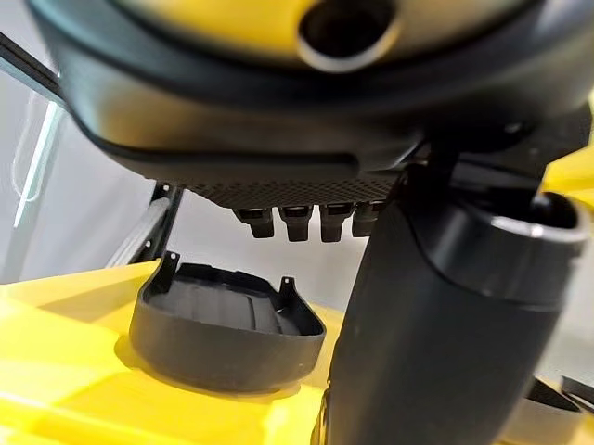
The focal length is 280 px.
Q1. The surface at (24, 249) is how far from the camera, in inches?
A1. Somewhere near 34.9 in.

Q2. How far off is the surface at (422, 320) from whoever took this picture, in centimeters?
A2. Maybe 6.3 cm.

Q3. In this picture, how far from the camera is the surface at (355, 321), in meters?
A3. 0.081 m from the camera.

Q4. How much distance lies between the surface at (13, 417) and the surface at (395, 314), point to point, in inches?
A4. About 7.4 in apart.

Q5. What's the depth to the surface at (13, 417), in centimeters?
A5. I'd say 13.0 cm.

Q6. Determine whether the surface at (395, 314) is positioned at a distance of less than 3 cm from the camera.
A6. No

